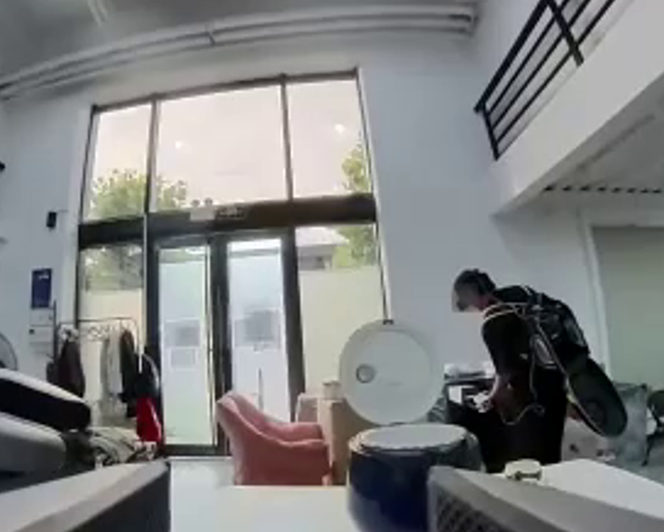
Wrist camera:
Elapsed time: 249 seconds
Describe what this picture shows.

A person wearing a backpack leans over in a bright, high-ceilinged room with tall glass doors, a pink armchair and a dark blue round container in the foreground.

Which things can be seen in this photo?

There is a person with a backpack, a pink armchair, glass doors with tall windows, a clothes rack, a dark blue round container, a white round disc-shaped object and a black balcony railing.

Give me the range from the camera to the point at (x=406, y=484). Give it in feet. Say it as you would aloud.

Two feet

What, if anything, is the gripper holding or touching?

The gripper doesn't appear to be holding anything.

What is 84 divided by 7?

12

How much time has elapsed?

249 seconds

